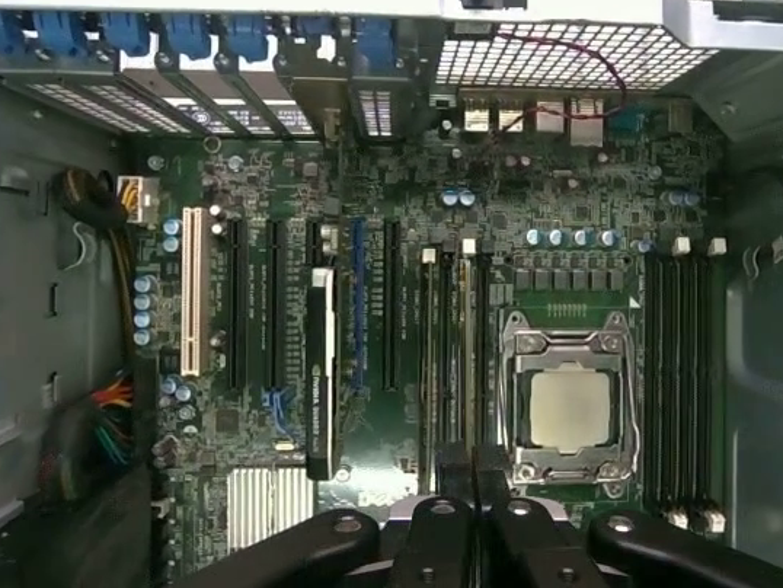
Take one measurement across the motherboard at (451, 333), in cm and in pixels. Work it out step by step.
Real size ≈ 30.9 cm
Endpoints: (146, 360), (716, 310)
Size in pixels = √((716 - 146)² + (360 - 310)²) = 572 px
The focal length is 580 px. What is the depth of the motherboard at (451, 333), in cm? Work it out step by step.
Depth = focal length · real size / size in pixels = 580 · 30.9 / 572 = 31.3 cm
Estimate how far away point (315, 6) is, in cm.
16.0
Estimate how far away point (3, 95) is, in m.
0.209
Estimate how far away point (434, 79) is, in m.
0.269
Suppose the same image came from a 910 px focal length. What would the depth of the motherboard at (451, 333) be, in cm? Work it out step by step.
Depth = focal length · real size / size in pixels = 910 · 30.9 / 572 = 49.2 cm
